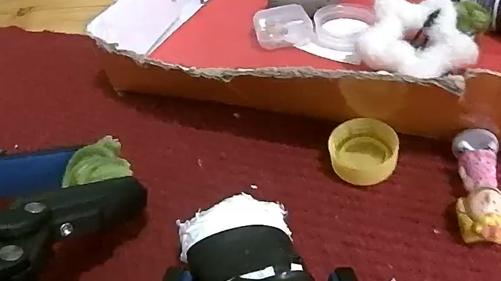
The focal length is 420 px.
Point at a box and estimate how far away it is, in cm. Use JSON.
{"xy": [396, 106], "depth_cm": 16.3}
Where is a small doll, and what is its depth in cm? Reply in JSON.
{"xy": [481, 191], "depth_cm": 14.3}
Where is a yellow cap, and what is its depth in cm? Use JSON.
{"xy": [364, 151], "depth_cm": 18.4}
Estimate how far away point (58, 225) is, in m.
0.12
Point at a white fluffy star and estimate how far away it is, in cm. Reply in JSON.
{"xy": [417, 45], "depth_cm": 20.7}
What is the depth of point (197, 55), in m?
0.26
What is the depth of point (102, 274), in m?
0.17
